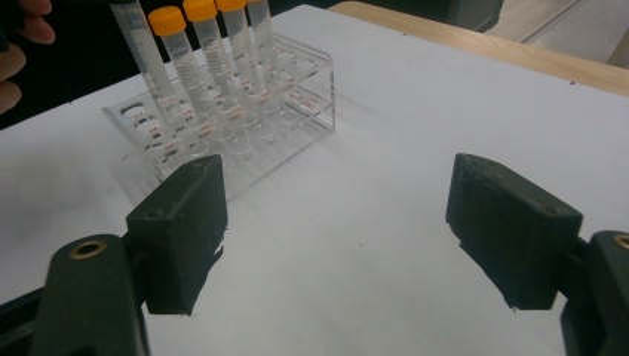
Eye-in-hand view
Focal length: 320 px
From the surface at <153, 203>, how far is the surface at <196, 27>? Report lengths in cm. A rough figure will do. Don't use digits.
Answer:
Twenty centimetres.
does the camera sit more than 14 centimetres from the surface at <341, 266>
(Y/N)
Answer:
Y.
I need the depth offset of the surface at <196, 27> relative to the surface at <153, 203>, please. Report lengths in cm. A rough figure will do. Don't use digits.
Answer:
Sixteen centimetres.
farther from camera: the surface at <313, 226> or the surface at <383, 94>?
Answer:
The surface at <383, 94>.
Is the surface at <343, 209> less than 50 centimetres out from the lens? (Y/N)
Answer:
Y.
